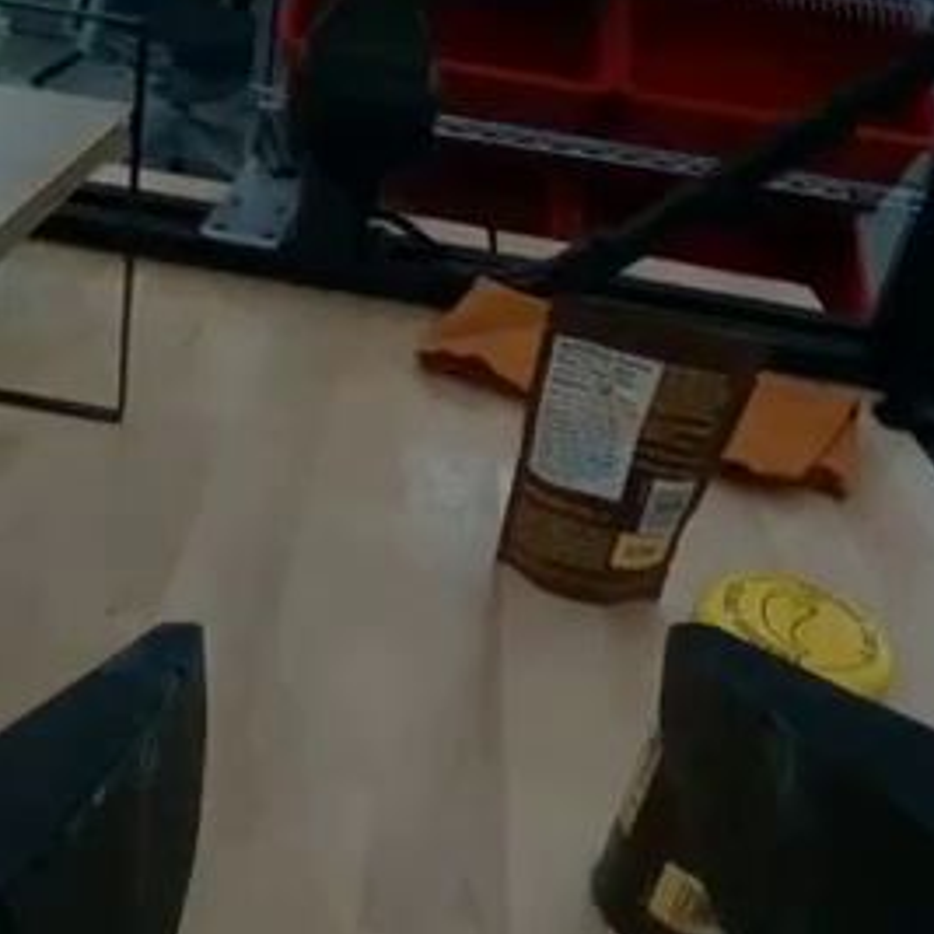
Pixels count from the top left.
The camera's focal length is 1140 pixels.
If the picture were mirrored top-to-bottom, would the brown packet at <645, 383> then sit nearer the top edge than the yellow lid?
no
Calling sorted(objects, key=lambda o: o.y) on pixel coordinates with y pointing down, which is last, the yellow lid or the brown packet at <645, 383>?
the yellow lid
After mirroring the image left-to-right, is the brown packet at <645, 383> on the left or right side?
left
